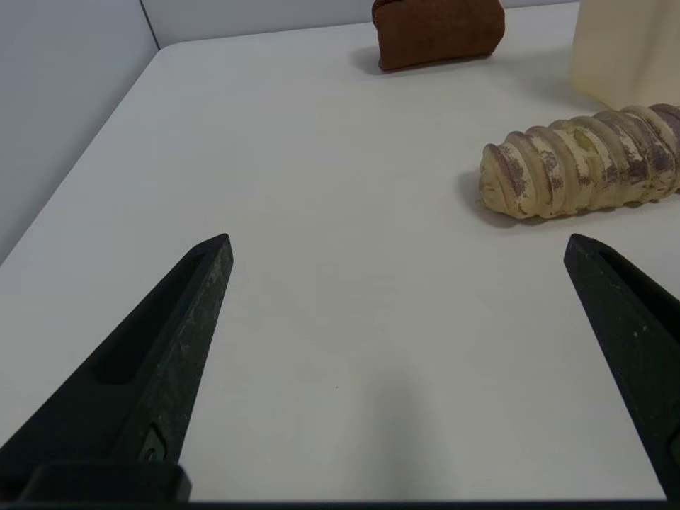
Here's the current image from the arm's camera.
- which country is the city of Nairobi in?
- Nairobi is in Kenya.
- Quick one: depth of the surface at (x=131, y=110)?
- about 0.482 metres
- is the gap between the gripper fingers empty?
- yes, nothing held
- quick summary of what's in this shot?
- Two dark gripper fingers reach over a white surface that holds a ridged tan and brown object, a brown object at the back and part of a cream block-like object.
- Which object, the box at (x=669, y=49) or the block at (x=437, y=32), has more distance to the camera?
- the block
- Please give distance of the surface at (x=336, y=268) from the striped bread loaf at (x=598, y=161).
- about 0.168 metres
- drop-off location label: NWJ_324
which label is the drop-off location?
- The drop-off location is labelled NWJ_324.
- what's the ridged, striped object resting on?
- the white surface
